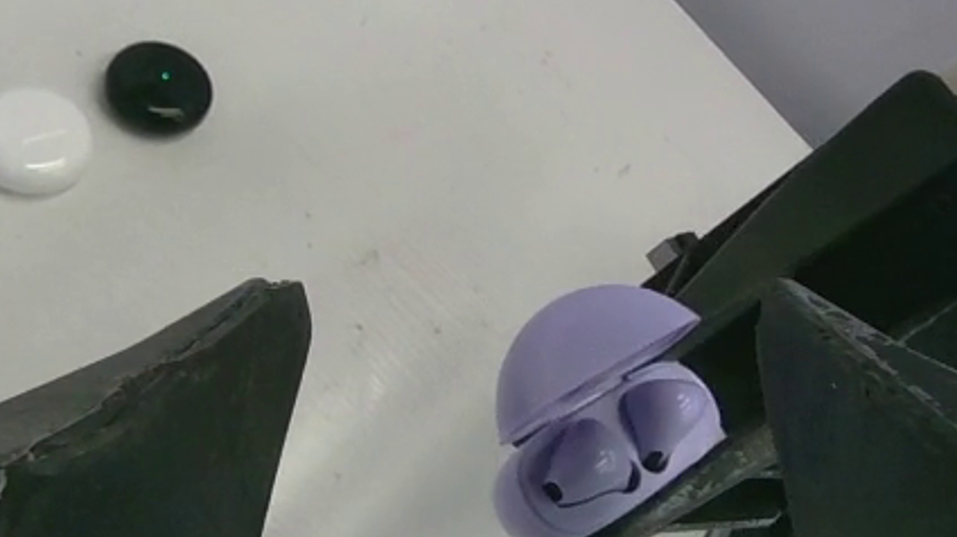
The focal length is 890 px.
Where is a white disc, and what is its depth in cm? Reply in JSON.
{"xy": [30, 141], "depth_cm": 36.9}
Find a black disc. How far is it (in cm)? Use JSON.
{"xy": [159, 89], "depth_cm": 41.3}
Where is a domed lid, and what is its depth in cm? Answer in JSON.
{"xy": [592, 337], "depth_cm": 16.3}
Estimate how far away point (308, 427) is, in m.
0.393
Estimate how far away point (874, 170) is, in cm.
19.9
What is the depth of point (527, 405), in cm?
16.3
